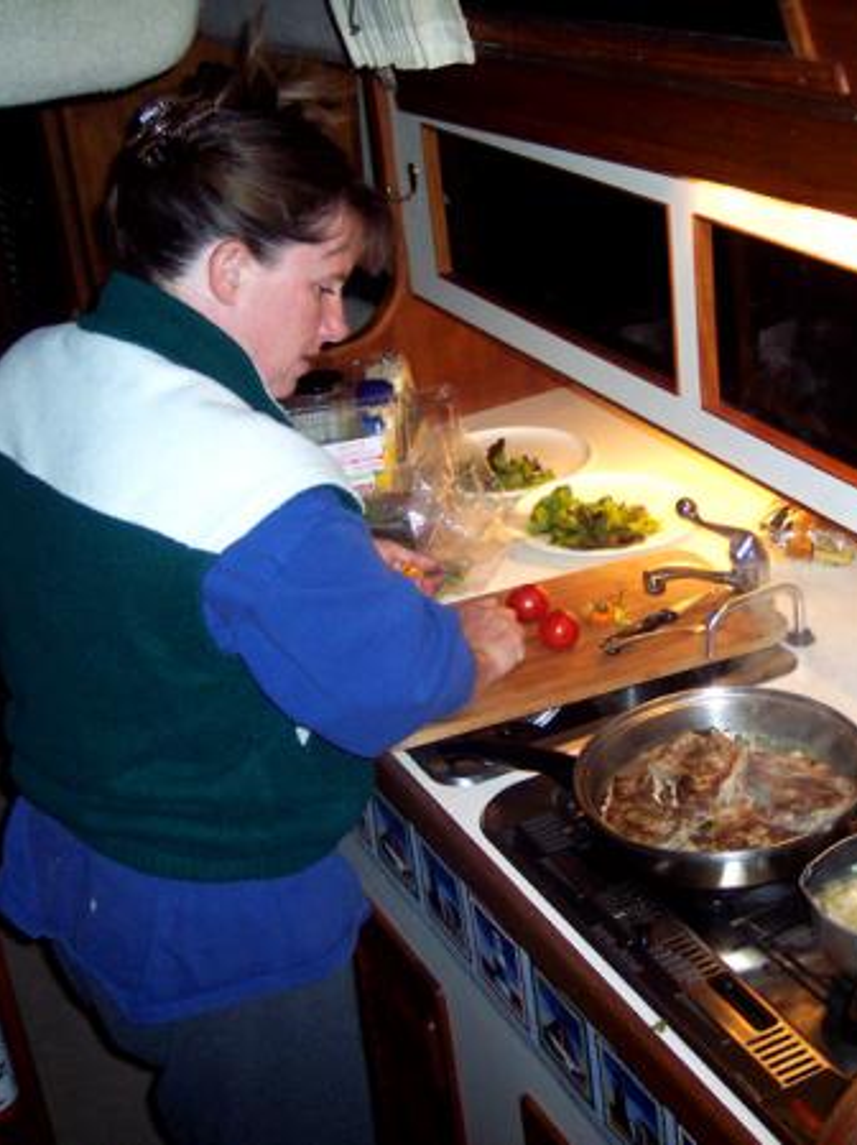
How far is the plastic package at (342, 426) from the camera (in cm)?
255.7
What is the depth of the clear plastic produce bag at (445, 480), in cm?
243.4
